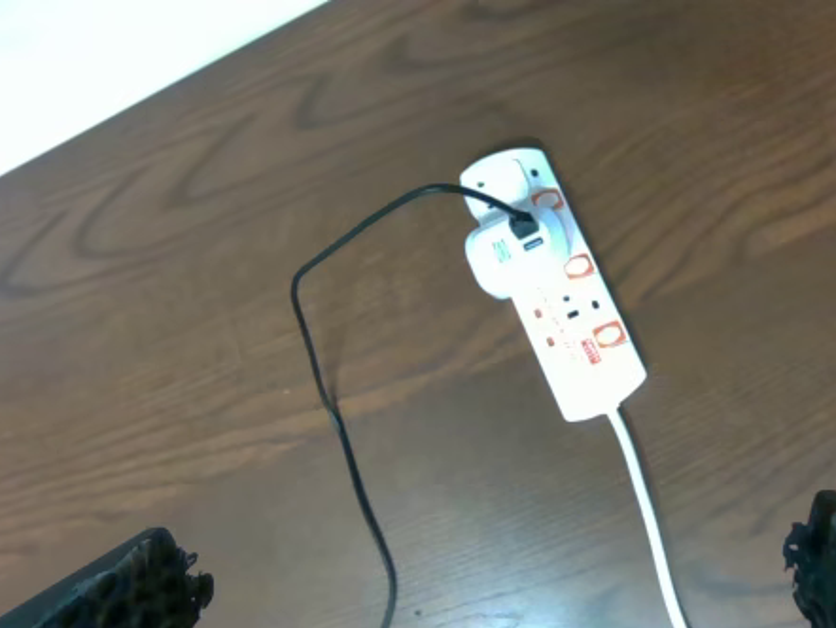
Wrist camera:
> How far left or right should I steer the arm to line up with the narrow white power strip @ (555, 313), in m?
right: 0.057 metres
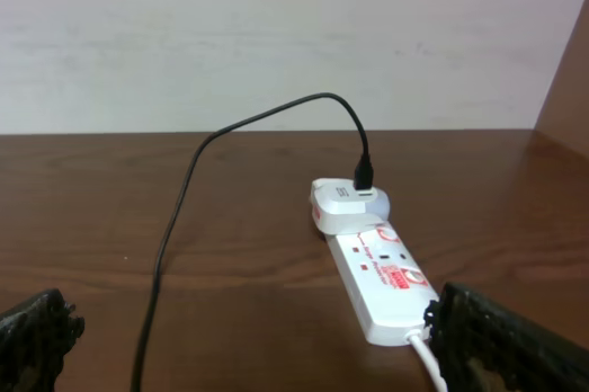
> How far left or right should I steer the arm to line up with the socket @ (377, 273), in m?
right: 0.110 metres
